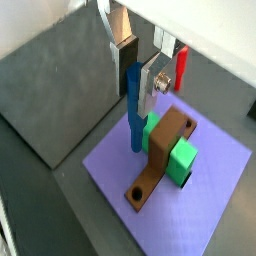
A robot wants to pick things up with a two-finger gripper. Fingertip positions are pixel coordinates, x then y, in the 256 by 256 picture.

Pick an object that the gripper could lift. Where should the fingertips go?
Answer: [[144, 152], [191, 138]]

